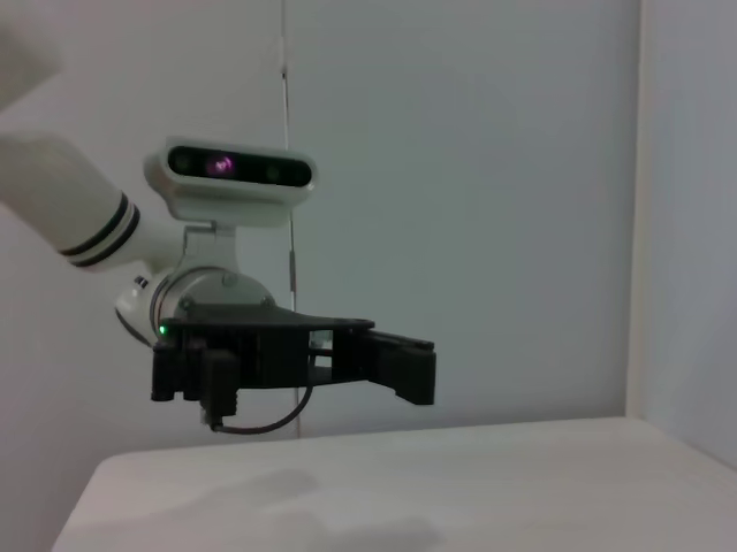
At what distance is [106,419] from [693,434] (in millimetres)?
570

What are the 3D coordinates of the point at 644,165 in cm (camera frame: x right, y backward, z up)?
(27.8, -73.0, 11.8)

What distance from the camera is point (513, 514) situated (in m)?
0.542

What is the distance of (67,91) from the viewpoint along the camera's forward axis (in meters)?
0.622

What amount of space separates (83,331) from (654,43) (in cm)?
62.6

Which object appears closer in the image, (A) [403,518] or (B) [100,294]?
(A) [403,518]

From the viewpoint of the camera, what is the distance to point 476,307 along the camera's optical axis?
0.730m

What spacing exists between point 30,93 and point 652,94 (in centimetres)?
59.2

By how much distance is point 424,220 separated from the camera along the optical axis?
2.309 feet

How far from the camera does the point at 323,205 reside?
26.79 inches

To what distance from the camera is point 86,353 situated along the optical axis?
26.26 inches

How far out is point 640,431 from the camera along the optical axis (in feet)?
2.381

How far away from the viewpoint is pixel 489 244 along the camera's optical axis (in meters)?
0.722

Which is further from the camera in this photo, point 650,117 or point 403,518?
point 650,117

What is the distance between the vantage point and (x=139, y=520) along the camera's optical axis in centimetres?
53.6

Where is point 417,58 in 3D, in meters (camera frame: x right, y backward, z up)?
(0.040, -0.674, 0.212)

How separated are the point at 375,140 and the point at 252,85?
12.6cm

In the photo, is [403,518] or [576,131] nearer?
[403,518]

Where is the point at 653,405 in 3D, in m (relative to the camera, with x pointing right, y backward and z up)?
(0.295, -0.749, -0.136)

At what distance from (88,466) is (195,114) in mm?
356

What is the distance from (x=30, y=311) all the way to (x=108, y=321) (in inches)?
2.72
